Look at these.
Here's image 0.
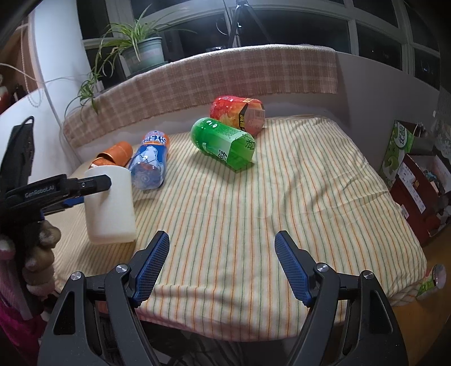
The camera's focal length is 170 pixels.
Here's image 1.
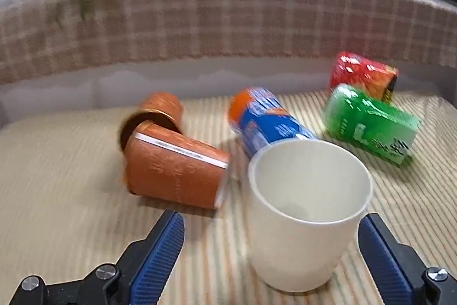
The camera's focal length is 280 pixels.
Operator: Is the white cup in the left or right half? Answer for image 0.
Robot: left
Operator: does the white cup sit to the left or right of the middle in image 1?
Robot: right
